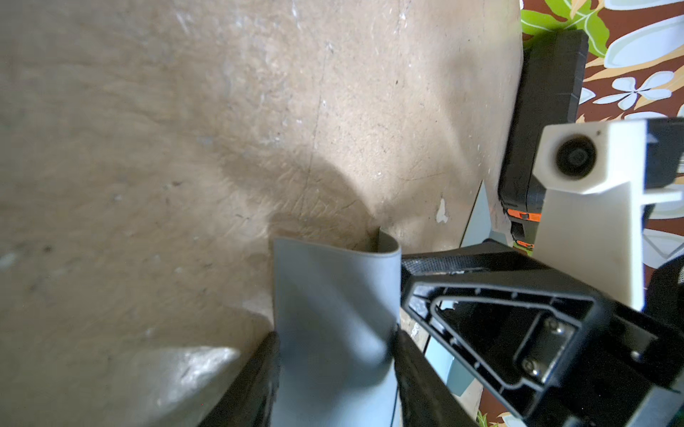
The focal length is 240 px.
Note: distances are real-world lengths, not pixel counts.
The estimated distance from the spot at (265, 81) to the spot at (616, 180) is 0.16 m.
The estimated distance from the spot at (549, 173) to the spot at (517, 119) is 0.34 m.
The estimated distance from the spot at (182, 266) to the spot at (207, 191) is 0.02 m.
